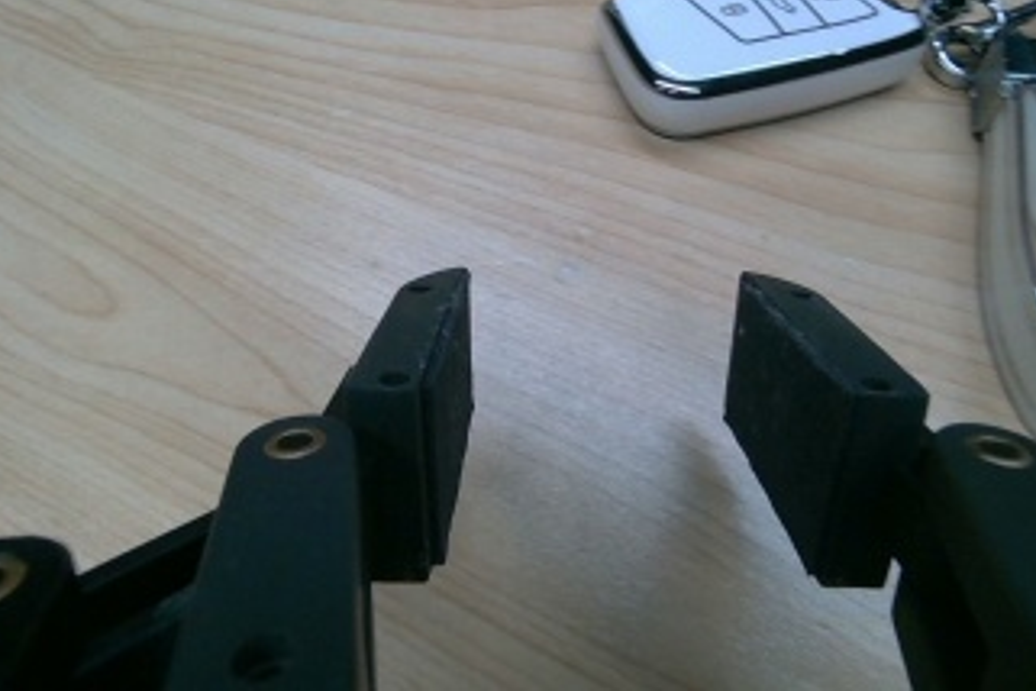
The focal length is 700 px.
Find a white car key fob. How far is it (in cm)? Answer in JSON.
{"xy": [747, 50], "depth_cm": 14.6}
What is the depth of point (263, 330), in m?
0.13
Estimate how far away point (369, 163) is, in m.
0.15
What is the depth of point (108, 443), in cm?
11.9
